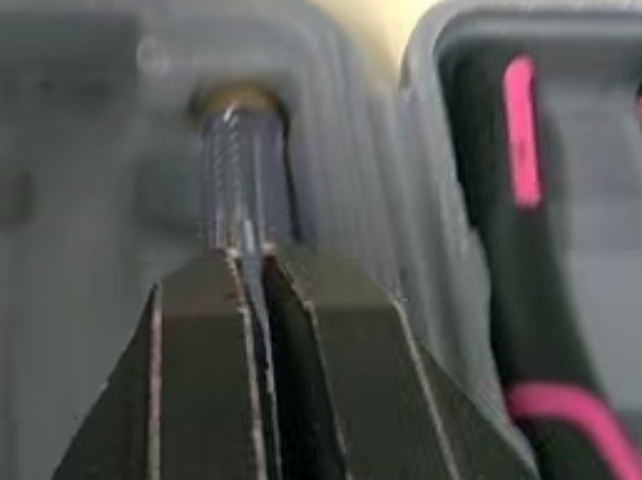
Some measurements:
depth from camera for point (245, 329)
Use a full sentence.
Along the camera's viewing axis, point (245, 329) is 74 mm out.

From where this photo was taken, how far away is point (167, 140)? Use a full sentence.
The depth at point (167, 140) is 147 mm.

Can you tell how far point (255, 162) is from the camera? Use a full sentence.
The camera is separated from point (255, 162) by 138 mm.

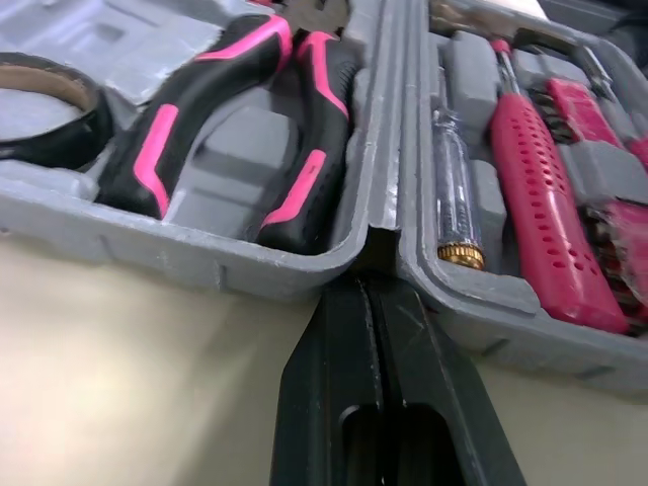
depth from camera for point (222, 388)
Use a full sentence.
Along the camera's viewing axis, point (222, 388) is 86 mm out.

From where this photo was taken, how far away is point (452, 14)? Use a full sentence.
The depth at point (452, 14) is 188 mm.

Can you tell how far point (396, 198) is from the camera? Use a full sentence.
The camera is separated from point (396, 198) by 93 mm.

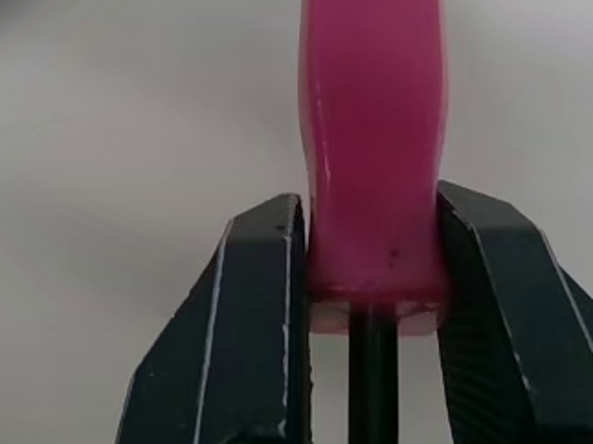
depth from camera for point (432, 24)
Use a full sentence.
Along the camera's viewing axis, point (432, 24) is 95 mm out.

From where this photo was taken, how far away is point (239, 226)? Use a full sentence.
The depth at point (239, 226) is 82 mm.

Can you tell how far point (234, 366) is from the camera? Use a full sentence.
The camera is separated from point (234, 366) by 64 mm.

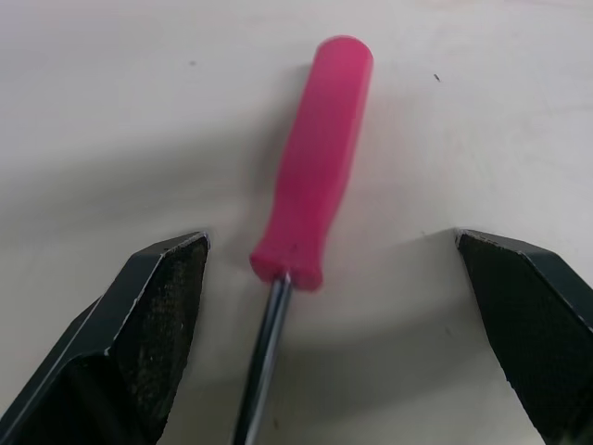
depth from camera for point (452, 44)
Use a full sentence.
Along the camera's viewing axis, point (452, 44) is 136 mm out.

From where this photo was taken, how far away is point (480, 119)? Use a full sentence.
The depth at point (480, 119) is 121 mm.

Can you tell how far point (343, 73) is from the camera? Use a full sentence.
The camera is separated from point (343, 73) by 108 mm.

